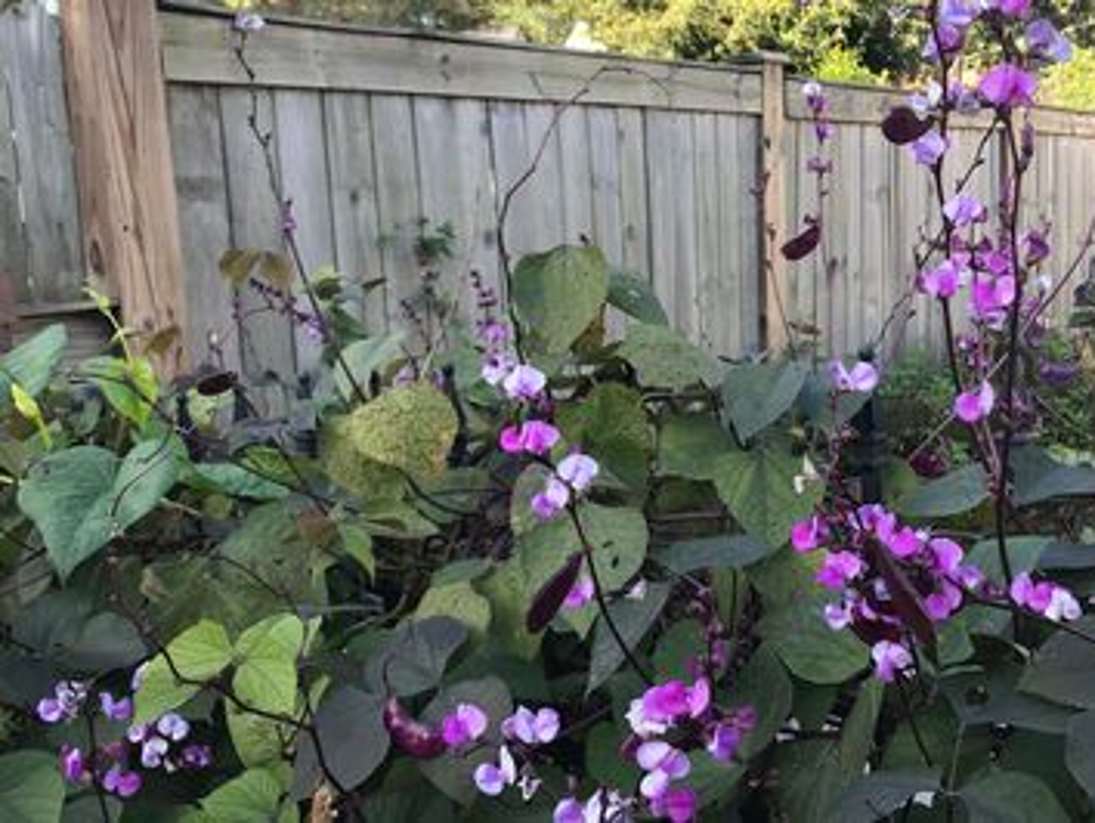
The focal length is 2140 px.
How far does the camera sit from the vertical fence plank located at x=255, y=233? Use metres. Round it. Measured from the camera, the vertical fence plank located at x=255, y=233 is 4.5 m away.
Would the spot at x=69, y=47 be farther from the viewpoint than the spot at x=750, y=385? yes
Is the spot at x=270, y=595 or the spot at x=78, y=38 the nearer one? Comparing how far the spot at x=270, y=595 and the spot at x=78, y=38 are from the camera, the nearer is the spot at x=270, y=595.
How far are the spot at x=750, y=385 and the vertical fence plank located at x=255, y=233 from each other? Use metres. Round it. In the real scene, the spot at x=750, y=385 and the vertical fence plank located at x=255, y=233 are separated by 2.5 m, point to point.
